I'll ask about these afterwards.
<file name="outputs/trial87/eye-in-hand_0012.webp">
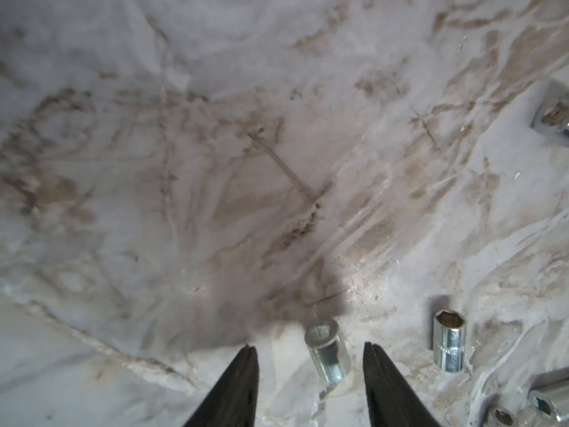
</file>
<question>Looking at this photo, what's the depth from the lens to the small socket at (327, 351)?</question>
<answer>0.10m</answer>
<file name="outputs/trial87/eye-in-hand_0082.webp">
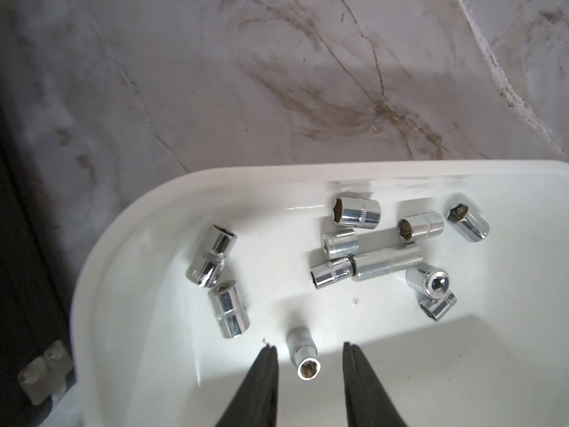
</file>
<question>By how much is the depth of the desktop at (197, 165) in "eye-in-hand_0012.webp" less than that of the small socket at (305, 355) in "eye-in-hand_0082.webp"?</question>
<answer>0.05m</answer>
